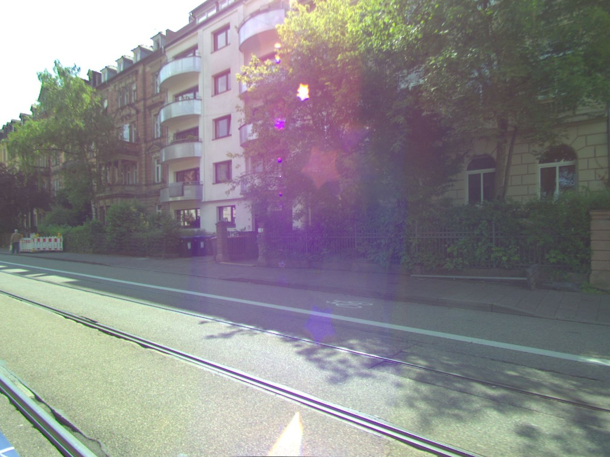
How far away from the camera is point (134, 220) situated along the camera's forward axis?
21.8m

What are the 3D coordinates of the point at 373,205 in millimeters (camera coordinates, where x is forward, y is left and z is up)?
(12599, -2212, 731)

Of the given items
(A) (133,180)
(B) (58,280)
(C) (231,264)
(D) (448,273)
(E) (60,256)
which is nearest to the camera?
(D) (448,273)

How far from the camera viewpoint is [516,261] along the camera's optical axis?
9.61 m

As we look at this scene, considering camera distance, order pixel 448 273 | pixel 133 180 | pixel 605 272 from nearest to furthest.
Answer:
pixel 605 272 → pixel 448 273 → pixel 133 180

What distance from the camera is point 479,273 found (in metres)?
10.1

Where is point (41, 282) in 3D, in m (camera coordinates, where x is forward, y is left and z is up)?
(11.14, 8.09, -1.60)

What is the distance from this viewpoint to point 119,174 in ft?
98.6

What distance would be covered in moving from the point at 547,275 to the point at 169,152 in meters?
23.7

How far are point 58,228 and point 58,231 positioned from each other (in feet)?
7.32

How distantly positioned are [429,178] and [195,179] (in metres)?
19.5

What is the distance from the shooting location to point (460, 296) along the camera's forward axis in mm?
8181

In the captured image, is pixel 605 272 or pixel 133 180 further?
pixel 133 180

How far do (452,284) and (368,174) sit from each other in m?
3.75

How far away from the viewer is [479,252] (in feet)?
33.3

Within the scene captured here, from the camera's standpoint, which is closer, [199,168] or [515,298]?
[515,298]

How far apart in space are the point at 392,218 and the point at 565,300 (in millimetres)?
4852

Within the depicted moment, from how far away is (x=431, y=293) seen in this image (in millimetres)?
8627

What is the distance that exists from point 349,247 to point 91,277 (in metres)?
8.66

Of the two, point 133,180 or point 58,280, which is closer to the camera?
point 58,280

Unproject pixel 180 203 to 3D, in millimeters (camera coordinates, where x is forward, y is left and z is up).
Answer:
(27798, 9355, 1787)

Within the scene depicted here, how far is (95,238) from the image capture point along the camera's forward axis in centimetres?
2402

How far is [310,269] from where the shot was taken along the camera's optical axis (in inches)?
523
